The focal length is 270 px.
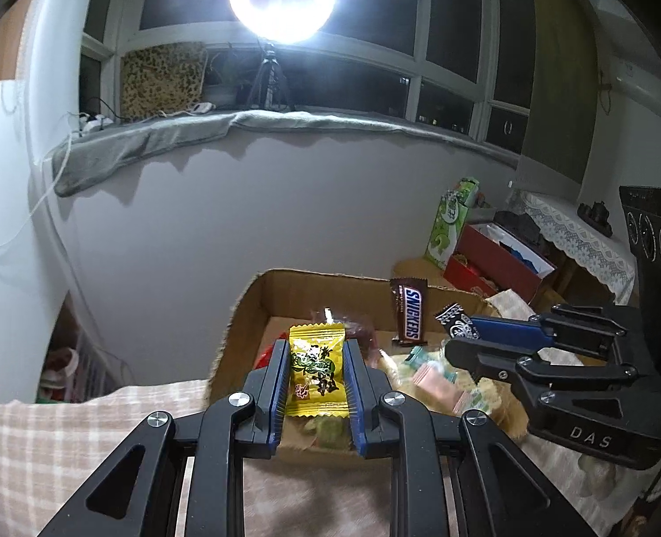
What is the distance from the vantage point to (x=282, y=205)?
60.3 cm

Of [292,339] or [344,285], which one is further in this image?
[344,285]

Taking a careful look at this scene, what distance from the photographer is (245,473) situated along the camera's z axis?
15.7cm

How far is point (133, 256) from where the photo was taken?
492 millimetres

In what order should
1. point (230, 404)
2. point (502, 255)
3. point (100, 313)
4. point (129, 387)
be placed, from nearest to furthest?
point (230, 404)
point (129, 387)
point (100, 313)
point (502, 255)

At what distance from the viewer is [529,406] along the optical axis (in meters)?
0.079

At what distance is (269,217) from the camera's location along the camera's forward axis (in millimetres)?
605

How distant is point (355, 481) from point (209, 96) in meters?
1.191

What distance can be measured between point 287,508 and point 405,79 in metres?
1.795

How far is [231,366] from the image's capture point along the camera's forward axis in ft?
0.632

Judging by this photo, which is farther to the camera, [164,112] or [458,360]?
[164,112]

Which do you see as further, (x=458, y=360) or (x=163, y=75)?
(x=163, y=75)

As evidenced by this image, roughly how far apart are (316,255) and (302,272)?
45.4cm

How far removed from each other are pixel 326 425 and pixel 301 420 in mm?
24

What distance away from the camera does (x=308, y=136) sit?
1.784 ft

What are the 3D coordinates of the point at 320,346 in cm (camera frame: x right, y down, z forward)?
(-0.5, 3.6, 12.3)

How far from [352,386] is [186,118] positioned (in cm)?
56.4

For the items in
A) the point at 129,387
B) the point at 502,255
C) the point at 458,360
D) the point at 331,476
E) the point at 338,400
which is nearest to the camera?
the point at 338,400

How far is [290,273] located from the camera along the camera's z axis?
269 millimetres

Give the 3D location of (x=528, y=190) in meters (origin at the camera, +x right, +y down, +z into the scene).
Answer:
(0.914, -0.365, 0.974)

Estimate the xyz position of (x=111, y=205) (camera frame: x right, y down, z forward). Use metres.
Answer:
(-0.446, -0.135, 0.416)

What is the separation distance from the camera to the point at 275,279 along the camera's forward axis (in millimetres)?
272

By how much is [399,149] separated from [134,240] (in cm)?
68.1
